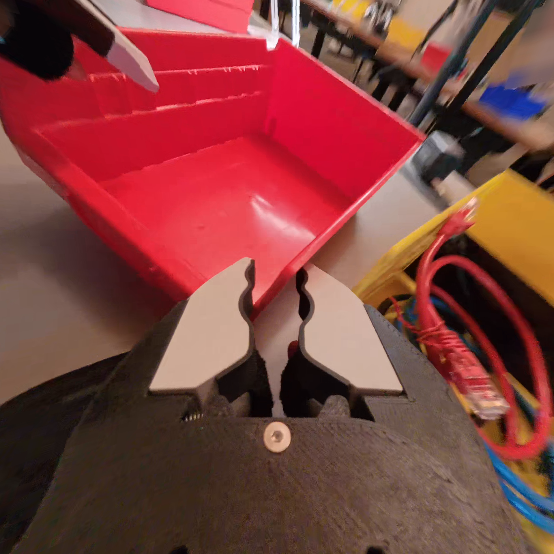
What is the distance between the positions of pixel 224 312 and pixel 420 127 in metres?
3.467

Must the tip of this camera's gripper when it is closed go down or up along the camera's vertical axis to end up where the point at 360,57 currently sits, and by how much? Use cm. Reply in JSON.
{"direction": "up", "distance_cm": 168.3}

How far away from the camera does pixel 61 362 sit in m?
0.139

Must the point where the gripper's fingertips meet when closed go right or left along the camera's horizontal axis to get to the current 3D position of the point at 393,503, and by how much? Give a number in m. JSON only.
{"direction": "right", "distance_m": 0.021}

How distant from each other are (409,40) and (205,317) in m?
2.740

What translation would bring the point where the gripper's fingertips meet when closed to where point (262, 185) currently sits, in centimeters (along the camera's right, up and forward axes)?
(-1.8, 10.3, 13.9)

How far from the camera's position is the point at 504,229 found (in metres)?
0.285

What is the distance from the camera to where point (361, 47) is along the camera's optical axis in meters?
1.740

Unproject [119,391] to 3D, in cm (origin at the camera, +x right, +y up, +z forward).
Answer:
(-4.2, -3.0, 6.2)

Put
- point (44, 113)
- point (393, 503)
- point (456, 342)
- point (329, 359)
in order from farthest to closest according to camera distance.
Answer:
point (44, 113) > point (456, 342) > point (329, 359) > point (393, 503)

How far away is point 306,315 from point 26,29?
0.644ft

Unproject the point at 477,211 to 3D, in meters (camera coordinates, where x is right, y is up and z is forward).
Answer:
(0.256, 0.084, 0.297)

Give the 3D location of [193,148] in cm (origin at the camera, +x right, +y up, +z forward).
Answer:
(-9.7, 14.9, 26.9)

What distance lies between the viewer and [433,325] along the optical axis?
13.7 cm

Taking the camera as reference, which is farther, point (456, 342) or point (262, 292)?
point (262, 292)

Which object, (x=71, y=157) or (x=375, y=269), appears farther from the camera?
(x=71, y=157)

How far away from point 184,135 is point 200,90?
4.4 centimetres

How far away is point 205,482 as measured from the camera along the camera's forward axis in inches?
1.70

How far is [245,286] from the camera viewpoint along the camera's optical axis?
0.103 meters

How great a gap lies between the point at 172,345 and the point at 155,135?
0.233m

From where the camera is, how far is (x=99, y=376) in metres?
0.129

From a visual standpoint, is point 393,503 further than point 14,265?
No

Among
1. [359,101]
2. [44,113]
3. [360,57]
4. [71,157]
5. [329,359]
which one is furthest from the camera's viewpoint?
[360,57]

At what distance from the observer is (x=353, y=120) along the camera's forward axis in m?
0.280

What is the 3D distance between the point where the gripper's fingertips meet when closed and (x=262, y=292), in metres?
0.064

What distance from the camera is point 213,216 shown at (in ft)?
0.765

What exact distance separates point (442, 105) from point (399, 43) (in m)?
0.847
